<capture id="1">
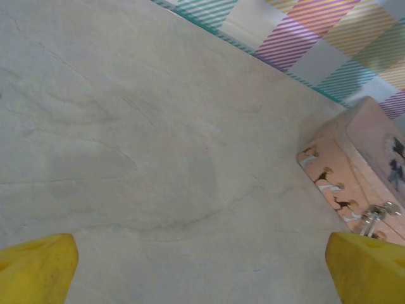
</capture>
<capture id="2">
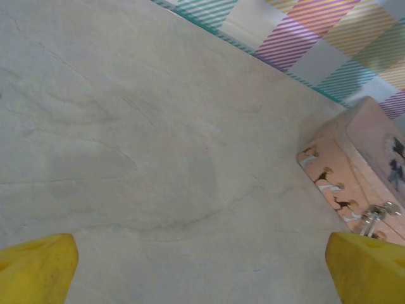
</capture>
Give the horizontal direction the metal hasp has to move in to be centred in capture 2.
left

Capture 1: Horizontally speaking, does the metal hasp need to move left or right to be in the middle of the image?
left

